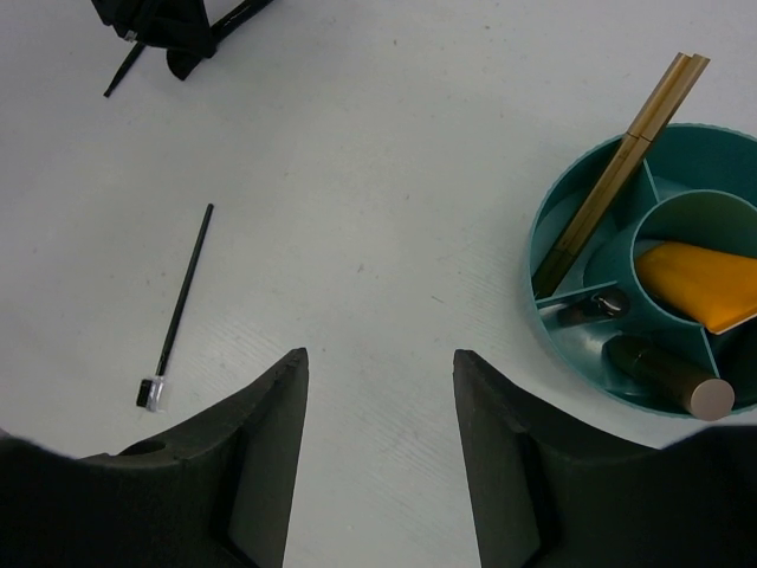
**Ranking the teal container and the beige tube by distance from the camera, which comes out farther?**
the teal container

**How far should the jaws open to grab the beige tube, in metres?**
around 0.019 metres

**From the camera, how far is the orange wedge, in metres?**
around 0.212 metres

